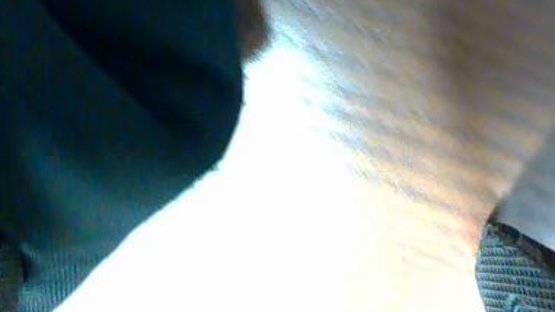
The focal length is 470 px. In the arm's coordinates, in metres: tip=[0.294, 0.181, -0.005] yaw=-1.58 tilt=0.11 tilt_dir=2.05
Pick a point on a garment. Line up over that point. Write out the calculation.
Garment: pixel (12, 63)
Going straight down, the gripper lands at: (249, 231)
Gap right in the image ~ -0.038 m
Gap up in the image ~ 0.043 m
Image right, in the arm's axes = (cos(yaw), sin(yaw)) = (cos(-1.58), sin(-1.58)) = (-0.009, -1.000)
Image up, in the arm's axes = (-sin(yaw), cos(yaw)) = (1.000, -0.009)
Move = gap right * image right + gap up * image up = -0.038 * (-0.009, -1.000) + 0.043 * (1.000, -0.009) = (0.043, 0.038) m
New position = tip + move = (0.294, 0.181) + (0.043, 0.038) = (0.337, 0.219) m
Length of the move = sqrt(0.043**2 + 0.038**2) = 0.057 m
Already lined up (within 0.02 m)? 0.057 >= 0.02, so no
